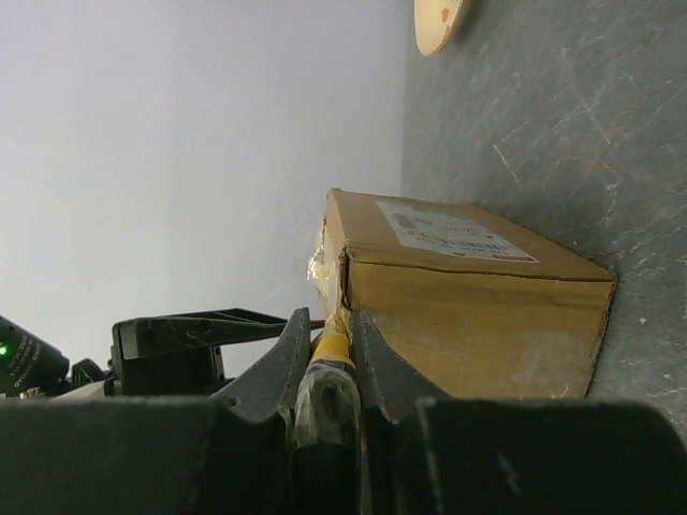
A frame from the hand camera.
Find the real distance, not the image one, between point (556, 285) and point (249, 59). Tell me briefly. 69.9cm or so.
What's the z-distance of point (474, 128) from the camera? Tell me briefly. About 39.4cm.
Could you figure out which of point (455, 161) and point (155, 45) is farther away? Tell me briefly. I'd go with point (155, 45).
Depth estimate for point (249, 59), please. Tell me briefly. About 73.7cm from the camera.
